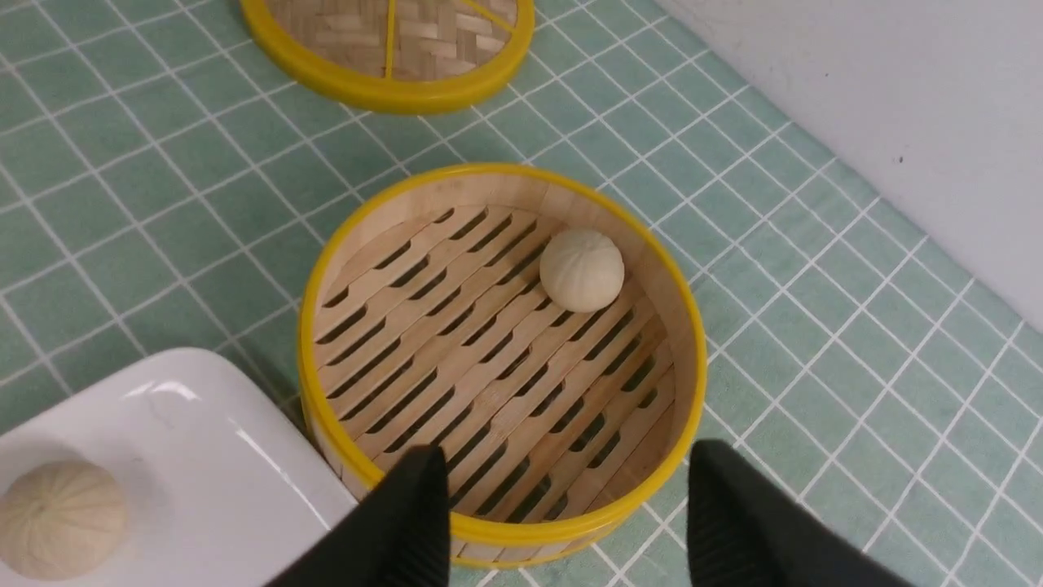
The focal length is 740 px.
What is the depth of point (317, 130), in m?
0.52
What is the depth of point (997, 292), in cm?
59.2
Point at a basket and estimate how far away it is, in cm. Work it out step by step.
Pixel: (552, 394)
Endpoints: (325, 248), (674, 470)
Size in the image = sqrt((674 - 325)^2 + (470 - 248)^2) = 414 px
Actual size ≈ 22.1 cm
Distance from the camera = focal length * actual size / size in the image = 740 * 22.1 / 414 = 39.5 cm
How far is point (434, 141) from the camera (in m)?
0.54
